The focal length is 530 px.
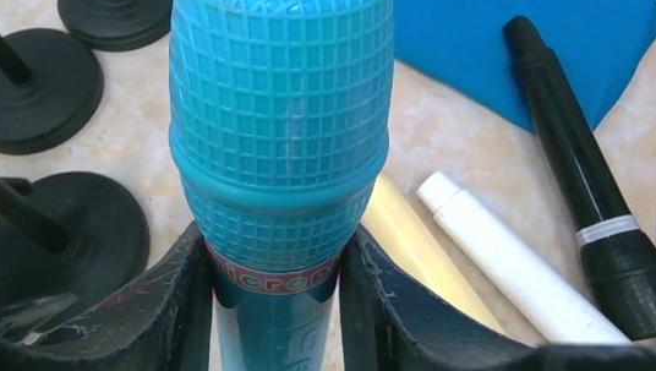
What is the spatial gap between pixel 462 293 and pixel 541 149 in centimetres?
14.3

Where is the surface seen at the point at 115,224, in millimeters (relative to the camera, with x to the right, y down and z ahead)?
(-143, 26, 349)

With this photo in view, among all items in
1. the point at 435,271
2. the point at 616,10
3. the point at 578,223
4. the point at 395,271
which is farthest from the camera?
the point at 616,10

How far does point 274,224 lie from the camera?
10.1 centimetres

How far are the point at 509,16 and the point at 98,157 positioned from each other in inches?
13.26

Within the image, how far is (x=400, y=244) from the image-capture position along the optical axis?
1.115 ft

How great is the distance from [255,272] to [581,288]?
0.311 metres

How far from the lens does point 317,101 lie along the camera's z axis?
8.5 centimetres

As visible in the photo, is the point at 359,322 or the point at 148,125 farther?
the point at 148,125

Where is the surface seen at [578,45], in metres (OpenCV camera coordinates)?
(0.191, -0.107, 0.409)

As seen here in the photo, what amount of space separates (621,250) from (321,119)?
304 mm

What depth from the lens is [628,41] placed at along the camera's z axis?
411 millimetres

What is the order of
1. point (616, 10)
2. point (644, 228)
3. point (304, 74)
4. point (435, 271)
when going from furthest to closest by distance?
1. point (616, 10)
2. point (644, 228)
3. point (435, 271)
4. point (304, 74)

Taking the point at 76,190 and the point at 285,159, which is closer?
the point at 285,159

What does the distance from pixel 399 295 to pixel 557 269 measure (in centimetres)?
30.8

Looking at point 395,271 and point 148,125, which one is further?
point 148,125

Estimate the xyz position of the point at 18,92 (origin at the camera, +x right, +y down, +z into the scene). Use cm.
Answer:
(-23.6, -7.1, 38.5)

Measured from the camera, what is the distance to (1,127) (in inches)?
14.78

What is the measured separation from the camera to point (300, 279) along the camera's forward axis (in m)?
0.117

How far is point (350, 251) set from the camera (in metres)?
0.120

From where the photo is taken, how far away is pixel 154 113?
0.403 metres

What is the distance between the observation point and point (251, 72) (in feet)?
0.264

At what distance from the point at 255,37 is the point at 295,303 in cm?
6.8
